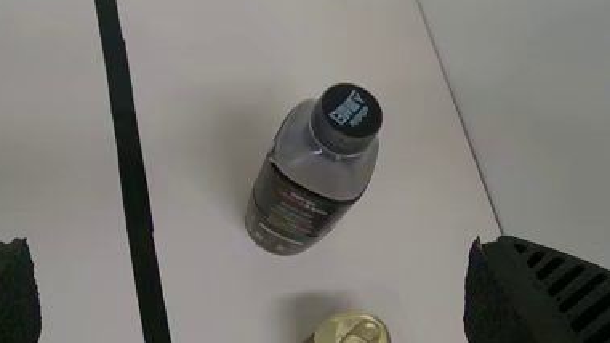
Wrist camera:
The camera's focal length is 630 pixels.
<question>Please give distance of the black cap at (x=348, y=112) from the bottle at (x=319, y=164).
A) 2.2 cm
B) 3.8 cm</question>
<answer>B) 3.8 cm</answer>
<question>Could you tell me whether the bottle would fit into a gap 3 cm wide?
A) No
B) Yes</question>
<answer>A) No</answer>
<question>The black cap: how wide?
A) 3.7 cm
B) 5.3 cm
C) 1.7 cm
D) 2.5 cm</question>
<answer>A) 3.7 cm</answer>
